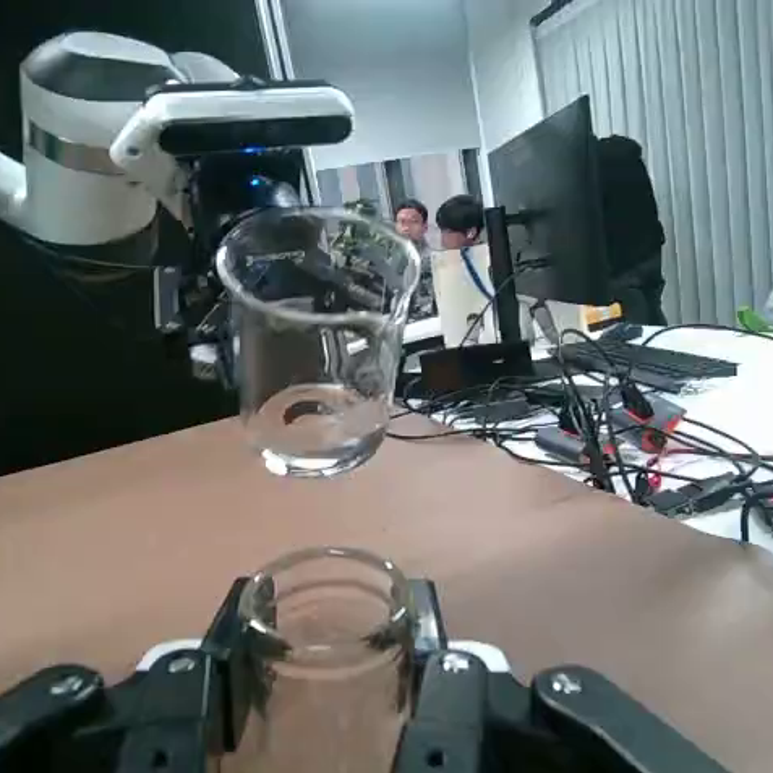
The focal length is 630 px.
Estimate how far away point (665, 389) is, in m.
0.906
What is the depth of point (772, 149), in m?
3.465
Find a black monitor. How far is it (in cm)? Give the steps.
Location: (548, 169)
Edges: (540, 123), (557, 299)
Span in pixels = √((557 − 540)² + (299 − 123)²) = 177 px
Actual span ≈ 30.6 cm
Depth = focal length × actual span ÷ span in pixels = 630 × 30.6 ÷ 177 = 108.9 cm
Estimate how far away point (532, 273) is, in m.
1.236
